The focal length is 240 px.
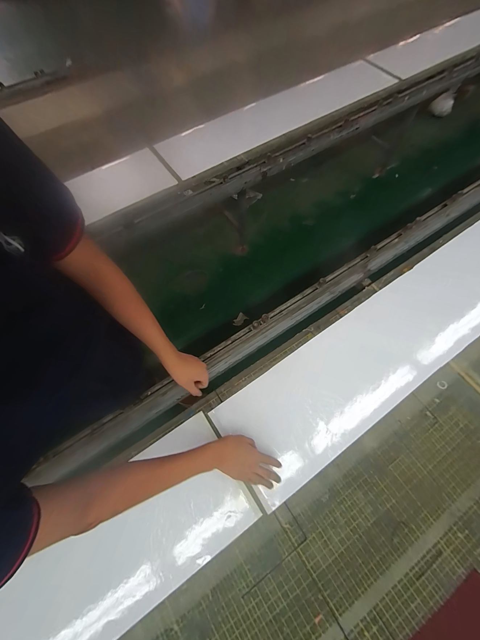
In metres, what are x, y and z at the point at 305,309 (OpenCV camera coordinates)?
(0.231, -0.038, 0.854)

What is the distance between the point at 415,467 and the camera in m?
0.664

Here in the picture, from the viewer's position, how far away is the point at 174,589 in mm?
579

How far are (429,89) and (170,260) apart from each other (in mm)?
1869

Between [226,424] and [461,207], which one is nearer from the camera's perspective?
[226,424]

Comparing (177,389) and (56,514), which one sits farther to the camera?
(177,389)

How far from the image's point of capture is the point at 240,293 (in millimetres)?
1843

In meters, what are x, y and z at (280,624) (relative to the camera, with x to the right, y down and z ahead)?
(0.093, 0.693, 0.552)

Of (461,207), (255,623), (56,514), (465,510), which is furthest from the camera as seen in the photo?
(461,207)

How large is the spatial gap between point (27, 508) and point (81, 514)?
0.076 meters

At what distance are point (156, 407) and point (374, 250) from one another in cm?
92.6

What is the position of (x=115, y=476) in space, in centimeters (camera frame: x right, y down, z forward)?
(-21.9, 27.5, 42.7)

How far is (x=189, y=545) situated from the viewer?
62.0 cm

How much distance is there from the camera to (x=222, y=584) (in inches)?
22.74

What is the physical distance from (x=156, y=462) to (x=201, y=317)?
4.277ft

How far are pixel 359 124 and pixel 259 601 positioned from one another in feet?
6.211

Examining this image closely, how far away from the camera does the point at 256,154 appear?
48.56 inches

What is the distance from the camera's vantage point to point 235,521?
2.042 ft

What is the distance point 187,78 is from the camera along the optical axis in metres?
1.122

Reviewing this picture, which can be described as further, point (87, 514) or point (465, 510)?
point (465, 510)

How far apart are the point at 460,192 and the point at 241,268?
127.6 cm

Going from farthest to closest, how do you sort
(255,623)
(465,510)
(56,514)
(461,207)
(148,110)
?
(148,110) → (461,207) → (465,510) → (255,623) → (56,514)

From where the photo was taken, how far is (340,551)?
1.969ft
